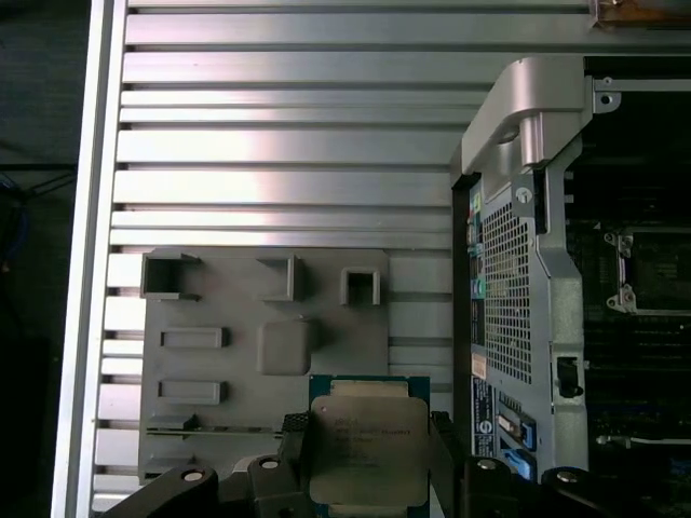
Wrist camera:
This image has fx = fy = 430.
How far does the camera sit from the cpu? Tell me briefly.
About 15.1 cm.
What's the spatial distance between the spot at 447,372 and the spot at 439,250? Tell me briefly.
10.9 cm
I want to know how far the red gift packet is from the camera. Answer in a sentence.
There isn't a red gift packet in this view.
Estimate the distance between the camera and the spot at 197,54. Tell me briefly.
Roughly 41.6 cm.
